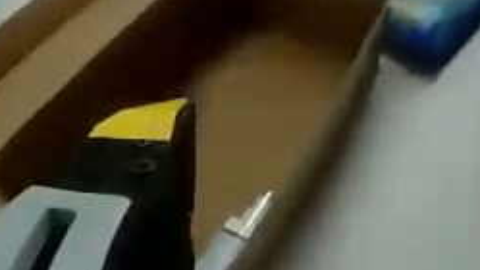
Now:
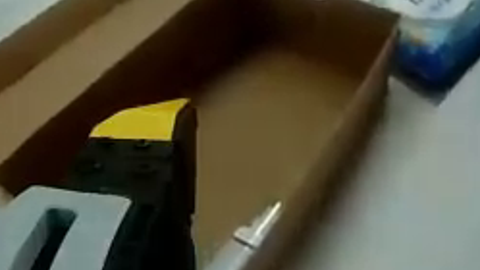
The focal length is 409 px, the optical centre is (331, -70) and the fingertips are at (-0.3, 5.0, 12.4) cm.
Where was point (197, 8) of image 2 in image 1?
out of view
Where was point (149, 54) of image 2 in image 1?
[134, 41]
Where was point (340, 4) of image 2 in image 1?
out of view
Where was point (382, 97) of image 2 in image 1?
[373, 77]
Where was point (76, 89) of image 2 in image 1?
[62, 80]
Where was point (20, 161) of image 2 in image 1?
[6, 156]
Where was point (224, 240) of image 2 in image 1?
[215, 231]
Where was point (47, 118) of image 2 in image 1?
[33, 111]
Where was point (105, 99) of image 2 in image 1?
[90, 87]
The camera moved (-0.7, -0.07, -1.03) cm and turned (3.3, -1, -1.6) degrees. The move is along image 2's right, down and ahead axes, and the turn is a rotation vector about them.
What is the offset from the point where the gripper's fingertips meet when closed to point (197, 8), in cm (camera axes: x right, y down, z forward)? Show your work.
Match in image 1: out of view, so can't triangulate
Depth by eye: about 31.4 cm
Right of the camera: about -10.9 cm
Down from the camera: about 6.3 cm
From the fingertips = (right, down, depth) - fingertips = (-10.9, 6.3, 31.4) - (-0.3, 5.0, 12.4) = (-10.6, 1.3, 19.0) cm
If I closed now, would that point be between the fingertips? no
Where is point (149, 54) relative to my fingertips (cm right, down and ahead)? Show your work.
Match in image 1: (134, 41)
Lens distortion: too large to triangulate
Depth by eye: about 27.1 cm
Right of the camera: about -13.5 cm
Down from the camera: about 9.2 cm
From the fingertips = (right, down, depth) - fingertips = (-13.5, 9.2, 27.1) - (-0.3, 5.0, 12.4) = (-13.2, 4.2, 14.7) cm
If I closed now, would that point be between the fingertips? no
